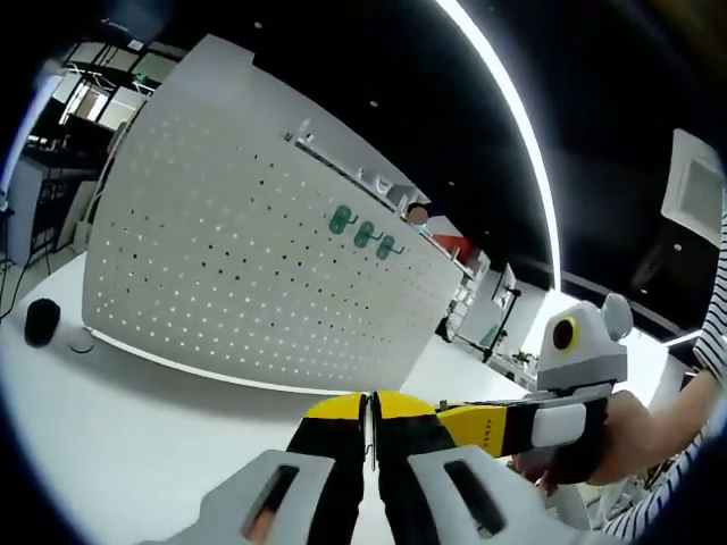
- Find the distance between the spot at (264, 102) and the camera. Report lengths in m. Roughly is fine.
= 1.99
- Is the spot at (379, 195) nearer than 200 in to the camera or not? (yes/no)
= yes
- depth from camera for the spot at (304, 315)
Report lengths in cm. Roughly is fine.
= 37
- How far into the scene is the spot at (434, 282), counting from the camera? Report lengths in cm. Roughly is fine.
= 52
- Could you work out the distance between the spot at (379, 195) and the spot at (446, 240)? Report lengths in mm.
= 1839
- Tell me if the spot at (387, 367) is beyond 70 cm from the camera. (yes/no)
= no
